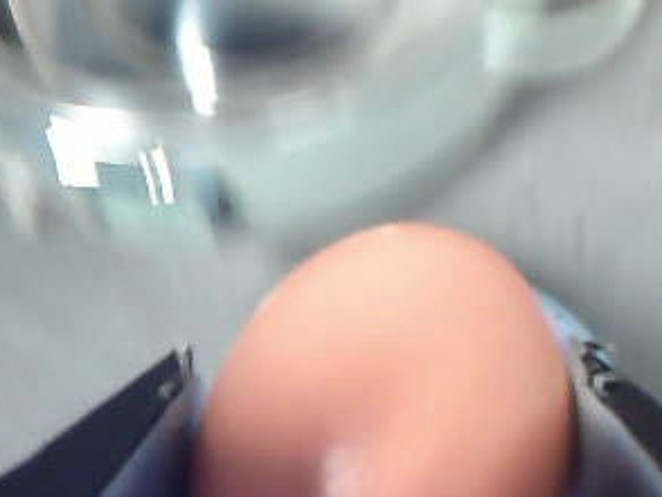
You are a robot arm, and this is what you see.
depth from camera for the brown egg at (386, 450)
Answer:
The brown egg at (386, 450) sits about 9.7 centimeters away.
What is the true 3D distance from the brown egg at (386, 450) to point (609, 84)?
Answer:
Looks like 35.6 centimeters.
Which one is closer up, point (255, 37) or point (64, 486)?
Answer:
I'd say point (64, 486).
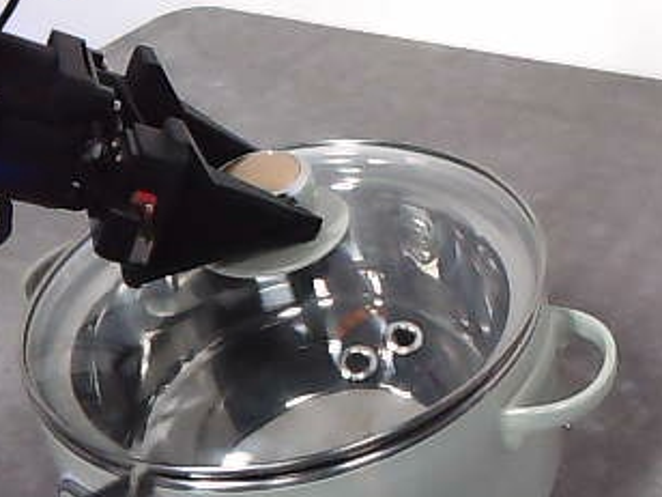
depth from camera for point (570, 190)
Answer:
Point (570, 190) sits about 71.6 centimeters away.
What is the true 3D distance from point (222, 328) to the lid at (409, 276)?
Answer:
Looks like 10.5 centimeters.
Which one is closer up, point (327, 476) or the lid at (409, 276)?
Answer:
I'd say point (327, 476).
